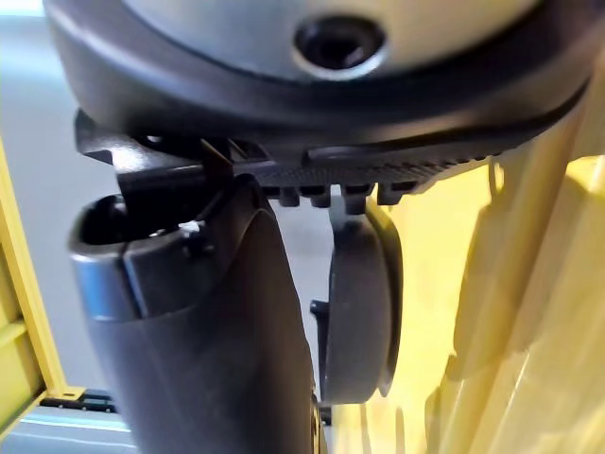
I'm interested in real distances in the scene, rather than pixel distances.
The direct distance between pixel (x=529, y=166) and pixel (x=474, y=415) works out to 10.6 centimetres.
The direct distance between pixel (x=281, y=359) and pixel (x=580, y=218) works out to 9.1 centimetres.
The direct distance between pixel (x=179, y=158) and pixel (x=342, y=341) works out to 12.5 centimetres.
The distance from the camera to pixel (x=417, y=262) exceeds that to pixel (x=179, y=158) by 8.7 centimetres.
Pixel (x=474, y=415) and pixel (x=529, y=166) differ in depth, and the closer of them is pixel (x=529, y=166).
Weighing pixel (x=281, y=359) against pixel (x=342, y=341) for camera distance, the nearer is pixel (x=281, y=359).
